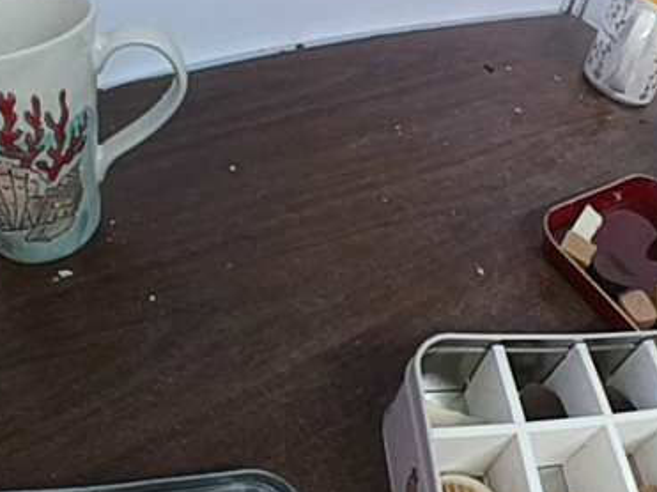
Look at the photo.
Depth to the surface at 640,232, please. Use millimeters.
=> Approximately 426 mm.
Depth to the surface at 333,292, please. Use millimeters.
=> Approximately 340 mm.
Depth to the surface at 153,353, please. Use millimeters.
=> Approximately 292 mm.
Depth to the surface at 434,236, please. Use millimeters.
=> Approximately 386 mm.
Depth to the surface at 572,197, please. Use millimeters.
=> Approximately 444 mm.
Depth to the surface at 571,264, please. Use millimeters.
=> Approximately 361 mm.
